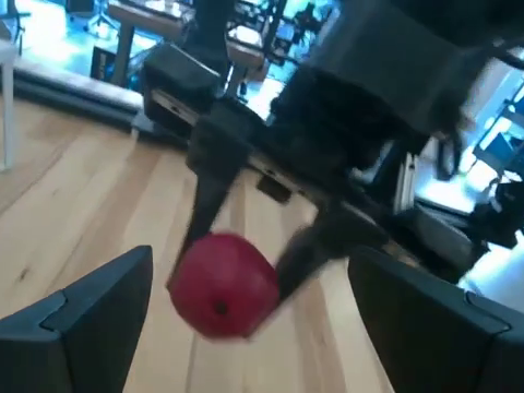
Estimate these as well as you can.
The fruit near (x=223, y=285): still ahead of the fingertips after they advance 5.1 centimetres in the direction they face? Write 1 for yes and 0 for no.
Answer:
0
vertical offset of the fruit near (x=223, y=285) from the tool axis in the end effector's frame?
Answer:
down 2.2 centimetres
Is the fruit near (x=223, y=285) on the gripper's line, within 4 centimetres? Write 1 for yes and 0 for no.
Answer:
1
